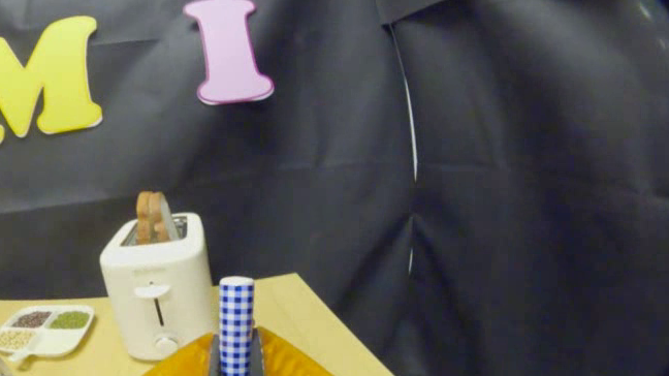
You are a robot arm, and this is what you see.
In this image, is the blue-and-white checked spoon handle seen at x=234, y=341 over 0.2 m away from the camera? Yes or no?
no
